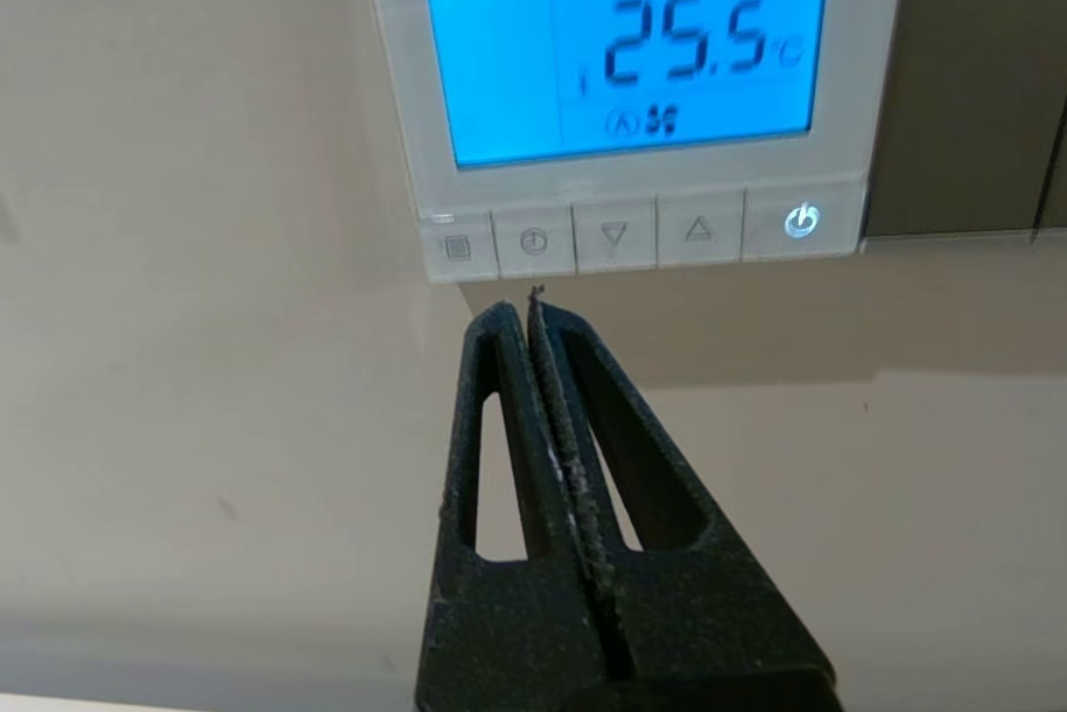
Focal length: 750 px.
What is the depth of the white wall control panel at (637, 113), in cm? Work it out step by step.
Real span ≈ 8.0 cm
Edge pixels: (398, 113), (879, 113)
Span in the image = 879 − 398 = 481 px
Distance = focal length × real span ÷ span in the image = 750 × 8.0 ÷ 481 = 12.5 cm
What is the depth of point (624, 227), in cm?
13.9
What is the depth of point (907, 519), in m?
0.184
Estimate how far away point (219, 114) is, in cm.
16.1
